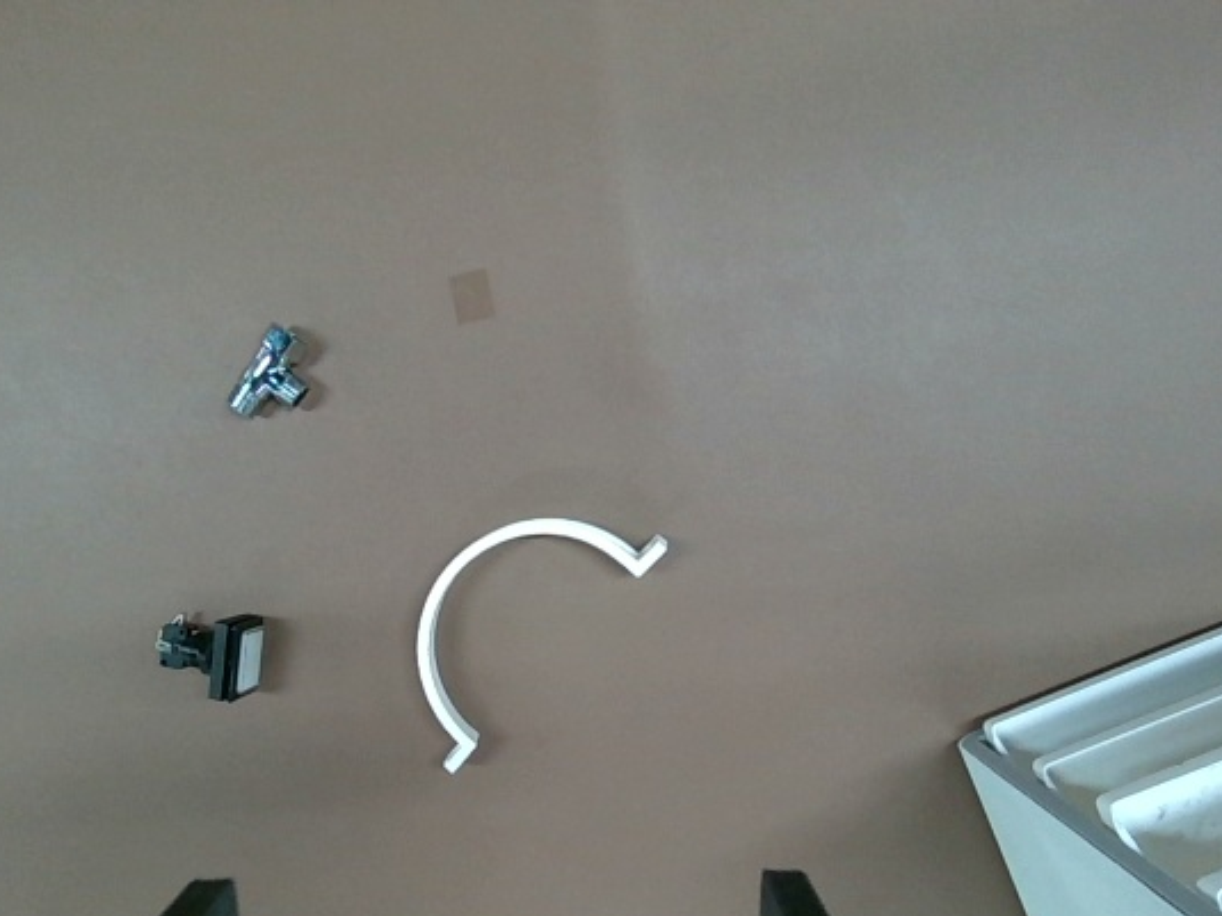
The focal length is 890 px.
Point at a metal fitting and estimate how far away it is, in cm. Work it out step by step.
Location: (266, 378)
Edge pixels: (252, 365), (305, 396)
Span in pixels = sqrt((305 - 252)^2 + (396 - 365)^2) = 61 px
Actual span ≈ 3.7 cm
Depth = focal length * actual span / span in pixels = 890 * 3.7 / 61 = 54.0 cm
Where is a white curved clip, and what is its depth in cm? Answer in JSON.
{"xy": [636, 560], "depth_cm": 54.3}
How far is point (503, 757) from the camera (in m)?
0.576
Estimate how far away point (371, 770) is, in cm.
57.8
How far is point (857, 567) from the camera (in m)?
0.558
